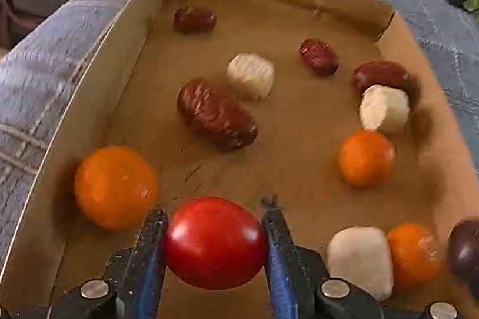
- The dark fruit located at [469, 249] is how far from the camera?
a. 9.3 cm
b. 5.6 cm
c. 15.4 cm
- a
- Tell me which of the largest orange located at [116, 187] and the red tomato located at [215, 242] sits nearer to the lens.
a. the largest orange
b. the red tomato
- b
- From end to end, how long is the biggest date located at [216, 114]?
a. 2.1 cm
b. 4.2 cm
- b
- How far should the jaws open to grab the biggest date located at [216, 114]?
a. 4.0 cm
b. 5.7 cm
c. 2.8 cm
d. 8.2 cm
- c
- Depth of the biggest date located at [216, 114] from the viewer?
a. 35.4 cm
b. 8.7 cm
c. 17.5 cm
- c
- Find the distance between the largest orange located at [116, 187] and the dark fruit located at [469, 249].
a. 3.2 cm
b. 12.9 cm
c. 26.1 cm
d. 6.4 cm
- b
